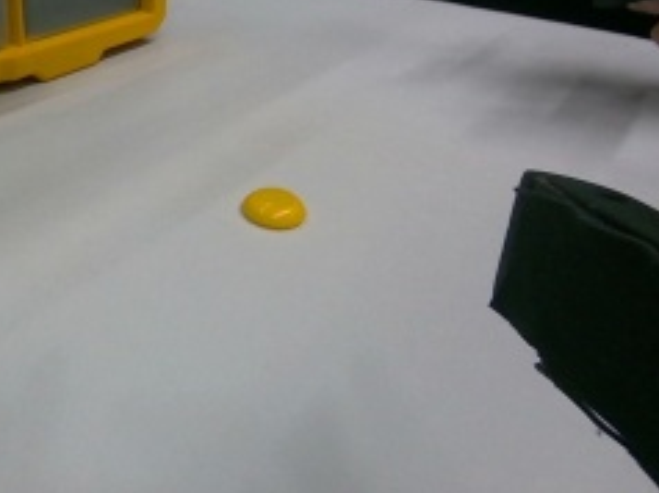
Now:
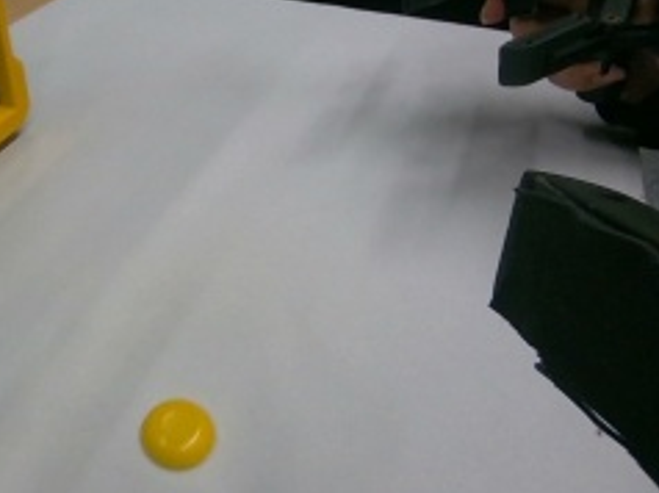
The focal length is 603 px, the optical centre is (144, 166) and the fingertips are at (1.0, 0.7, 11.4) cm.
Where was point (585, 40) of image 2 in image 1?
out of view
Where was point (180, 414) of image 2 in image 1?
[277, 196]
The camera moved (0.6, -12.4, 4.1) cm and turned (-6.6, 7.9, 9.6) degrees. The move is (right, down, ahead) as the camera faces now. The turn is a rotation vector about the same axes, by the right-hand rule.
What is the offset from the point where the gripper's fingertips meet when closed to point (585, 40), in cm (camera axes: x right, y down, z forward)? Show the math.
In image 1: out of view, so can't triangulate
Depth by eye ≈ 27.6 cm
Right of the camera ≈ 20.4 cm
Down from the camera ≈ -5.9 cm
Offset = (right, down, depth) - fingertips = (20.4, -5.9, 27.6) - (1.0, 0.7, 11.4) = (19.4, -6.6, 16.2) cm
Would closing now pinch that exact spot? no
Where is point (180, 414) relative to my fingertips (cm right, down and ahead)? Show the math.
In image 1: (277, 196)
Lens distortion: small
Corrected for the turn = (277, 196) rotated by (6.6, -7.9, -9.6) degrees = (190, 111)
Shift in y = 111 - 414 = -303 px
Pixels from centre = 111 - 166 = -55 px
Depth = (focal length · move down - pixels from centre · move ahead) / shift = (603 · (-12.4) - (-55) · 4.1) / (-303) = (-7477.2 - (-225.5)) / (-303) = -7251.7 / (-303) = 23.9 cm
Right of the camera = (x - centre x) · depth / focal length = (180 - 144) · 23.9 / 603 = 1.4 cm
Down from the camera = (y - centre y) · depth / focal length = (414 - 166) · 23.9 / 603 = 9.8 cm
Offset = (right, down, depth) - fingertips = (1.4, 9.8, 23.9) - (1.0, 0.7, 11.4) = (0.4, 9.1, 12.5) cm
Would closing now pinch that exact spot? no
